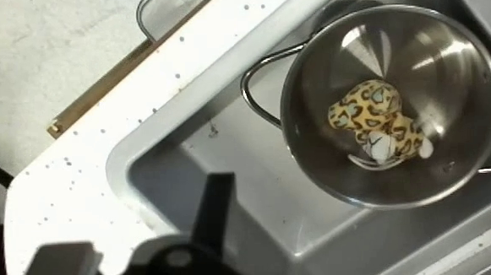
**In comparison with the grey sink at column 267, row 190, is the toy at column 370, row 106 positioned left or right in the photo?**
right

**Toward the grey sink at column 267, row 190, does the shiny metal pot at column 457, row 72 need to move up or down in the image?**
down

**Looking at this image, is the shiny metal pot at column 457, row 72 too wide for a gripper whose fingers open to 7 centimetres? True or false?**
true

**The toy at column 370, row 106 stays put; if you carried the shiny metal pot at column 457, row 72 there, would you move it right or left across the image?**
left

